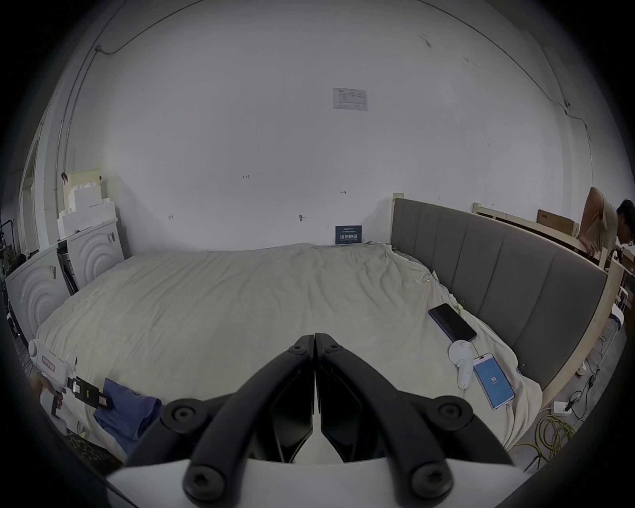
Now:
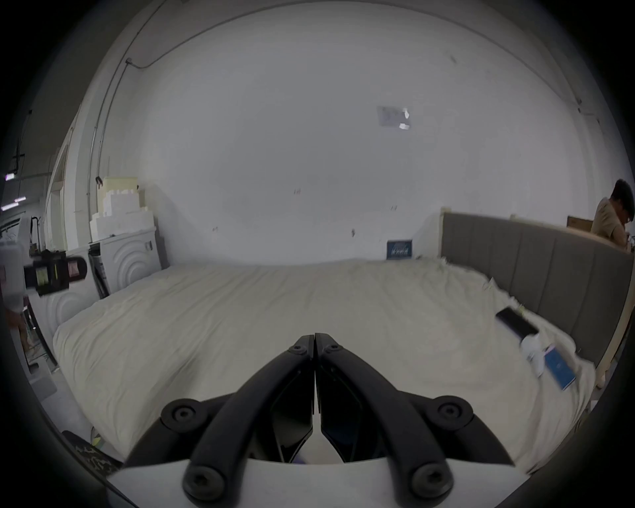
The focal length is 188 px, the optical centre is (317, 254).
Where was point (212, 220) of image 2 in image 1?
[167, 207]
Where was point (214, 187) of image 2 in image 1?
[168, 175]
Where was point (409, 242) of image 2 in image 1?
[358, 227]
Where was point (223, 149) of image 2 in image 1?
[177, 137]
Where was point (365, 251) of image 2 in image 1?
[313, 236]
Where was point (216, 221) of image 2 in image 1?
[171, 209]
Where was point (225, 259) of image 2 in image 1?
[181, 246]
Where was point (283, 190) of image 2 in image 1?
[233, 177]
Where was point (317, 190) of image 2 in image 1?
[265, 175]
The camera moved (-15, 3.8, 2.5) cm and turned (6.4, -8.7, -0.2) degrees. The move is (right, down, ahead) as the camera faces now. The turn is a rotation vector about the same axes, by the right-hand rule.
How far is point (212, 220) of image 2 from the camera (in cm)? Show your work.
Same point in image 1: (167, 207)
Lens distortion: too large to triangulate
Depth ≈ 123.3 cm
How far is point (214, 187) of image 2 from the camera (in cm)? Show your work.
Same point in image 1: (168, 175)
Lens distortion: too large to triangulate
Depth ≈ 117.3 cm
